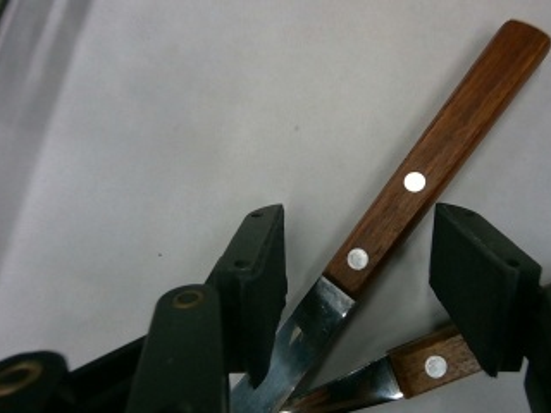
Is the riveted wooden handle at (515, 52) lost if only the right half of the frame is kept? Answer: no
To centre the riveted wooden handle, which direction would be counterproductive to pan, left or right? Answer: left
